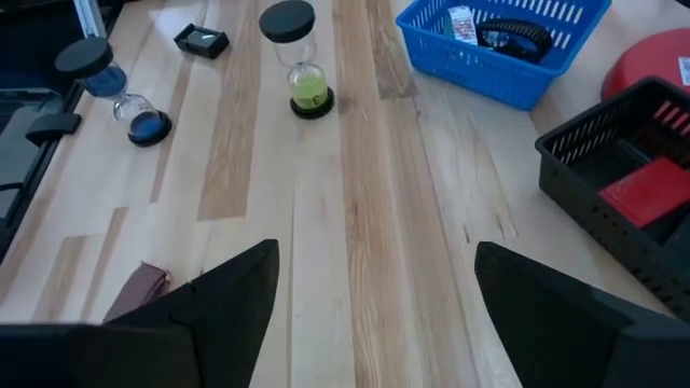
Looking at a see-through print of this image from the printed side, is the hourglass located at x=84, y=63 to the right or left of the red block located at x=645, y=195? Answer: left
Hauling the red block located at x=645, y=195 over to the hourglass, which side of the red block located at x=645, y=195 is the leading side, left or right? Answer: left
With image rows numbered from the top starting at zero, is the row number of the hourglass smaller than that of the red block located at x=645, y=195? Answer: yes
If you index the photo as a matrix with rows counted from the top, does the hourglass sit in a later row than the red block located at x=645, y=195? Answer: no
